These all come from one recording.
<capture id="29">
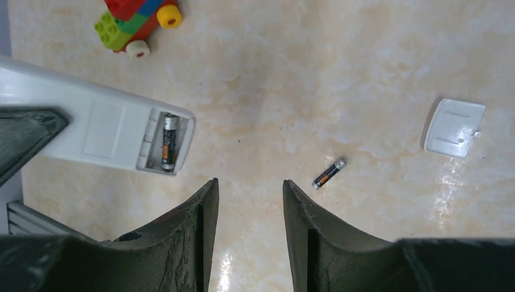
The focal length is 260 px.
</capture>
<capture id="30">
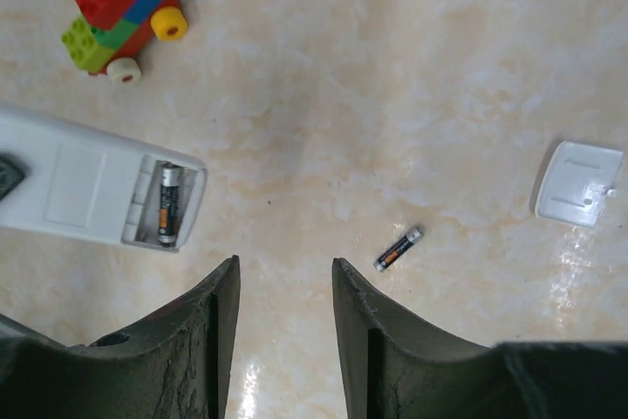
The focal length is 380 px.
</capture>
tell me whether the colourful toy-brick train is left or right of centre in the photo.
left
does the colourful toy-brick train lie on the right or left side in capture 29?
left
